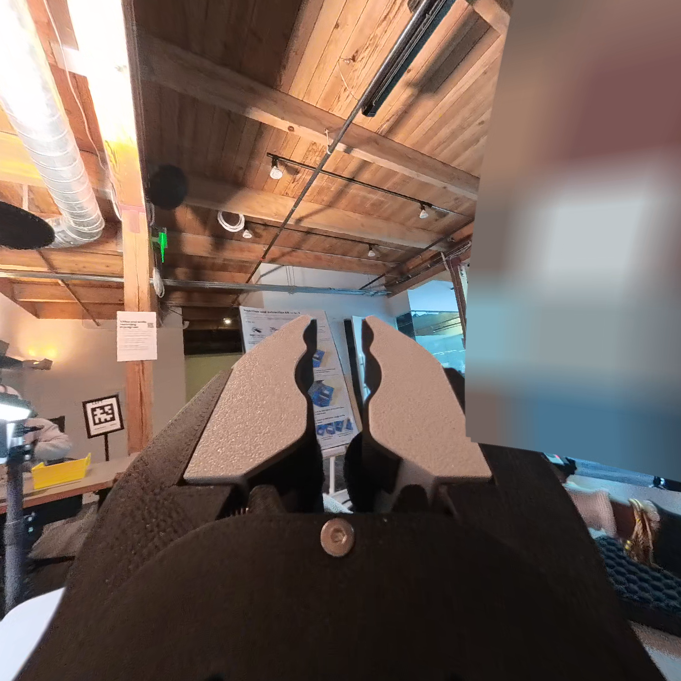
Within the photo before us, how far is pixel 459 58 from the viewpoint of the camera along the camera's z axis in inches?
89.44

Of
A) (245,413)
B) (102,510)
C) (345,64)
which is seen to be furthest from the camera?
(345,64)

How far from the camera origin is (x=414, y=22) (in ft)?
5.316

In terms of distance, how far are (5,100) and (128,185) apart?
862 mm

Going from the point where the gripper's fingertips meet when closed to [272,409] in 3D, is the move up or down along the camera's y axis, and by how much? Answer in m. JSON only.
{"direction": "down", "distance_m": 0.029}

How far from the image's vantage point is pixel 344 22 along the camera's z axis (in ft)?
6.373

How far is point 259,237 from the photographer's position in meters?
4.435

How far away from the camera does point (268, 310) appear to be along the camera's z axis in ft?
2.843

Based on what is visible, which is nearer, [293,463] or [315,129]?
[293,463]

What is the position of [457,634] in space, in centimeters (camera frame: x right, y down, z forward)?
(1.6, 4.1, 3.9)

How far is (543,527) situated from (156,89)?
325.3 cm

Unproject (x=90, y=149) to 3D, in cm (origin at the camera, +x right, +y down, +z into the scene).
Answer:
(-226.1, -172.9, 258.2)

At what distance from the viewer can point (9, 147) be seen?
7.621 feet

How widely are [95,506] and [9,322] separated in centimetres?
331.4

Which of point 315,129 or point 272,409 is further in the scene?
point 315,129

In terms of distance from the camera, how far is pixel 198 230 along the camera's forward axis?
4070 millimetres

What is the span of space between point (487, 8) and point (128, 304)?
10.977ft

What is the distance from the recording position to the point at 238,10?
181.2 centimetres

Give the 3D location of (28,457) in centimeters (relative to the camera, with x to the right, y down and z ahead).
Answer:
(-64.4, 24.0, 58.9)

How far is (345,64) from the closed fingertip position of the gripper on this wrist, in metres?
2.948

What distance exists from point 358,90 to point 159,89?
1570 millimetres

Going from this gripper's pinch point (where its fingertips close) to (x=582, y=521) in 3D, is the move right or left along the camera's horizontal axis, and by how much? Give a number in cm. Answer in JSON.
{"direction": "right", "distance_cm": 4.7}

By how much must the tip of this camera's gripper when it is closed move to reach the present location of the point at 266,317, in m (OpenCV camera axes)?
(-0.221, -0.057, 0.708)

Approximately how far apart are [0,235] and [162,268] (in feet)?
13.531

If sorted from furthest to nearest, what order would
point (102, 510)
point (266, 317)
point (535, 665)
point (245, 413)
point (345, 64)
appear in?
point (345, 64) → point (266, 317) → point (245, 413) → point (102, 510) → point (535, 665)

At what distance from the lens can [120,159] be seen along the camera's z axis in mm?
2083
